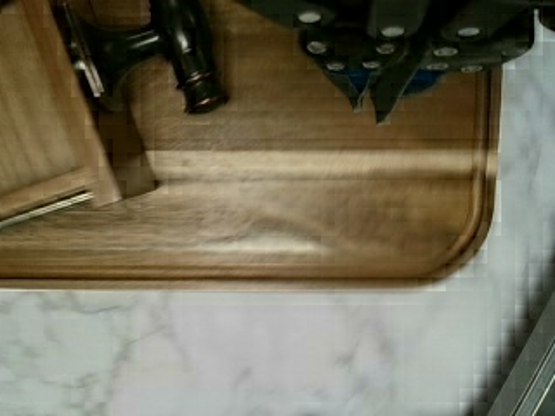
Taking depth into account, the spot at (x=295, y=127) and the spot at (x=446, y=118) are 4 in apart.
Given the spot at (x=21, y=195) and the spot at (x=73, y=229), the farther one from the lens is the spot at (x=73, y=229).
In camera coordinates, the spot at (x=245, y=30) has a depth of 13 in.
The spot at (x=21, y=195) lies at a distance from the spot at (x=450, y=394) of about 12 in.
